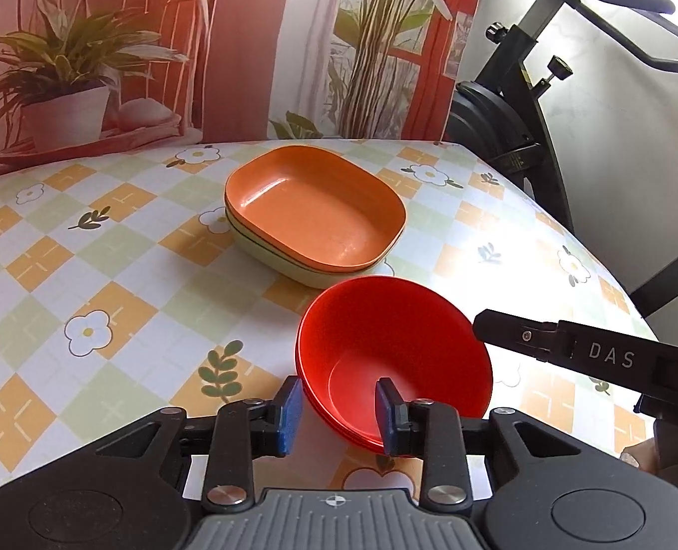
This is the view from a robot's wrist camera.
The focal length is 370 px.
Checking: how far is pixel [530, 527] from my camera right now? 0.04 m
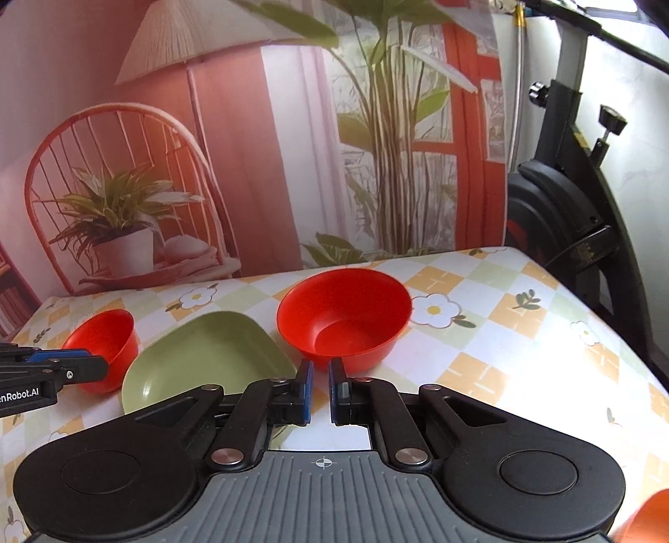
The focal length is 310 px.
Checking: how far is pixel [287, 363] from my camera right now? 0.24 m
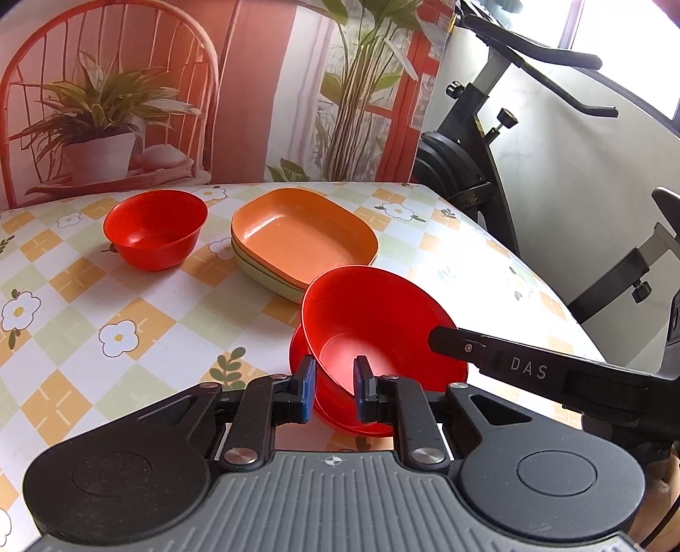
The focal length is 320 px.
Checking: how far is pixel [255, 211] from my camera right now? 0.35 m
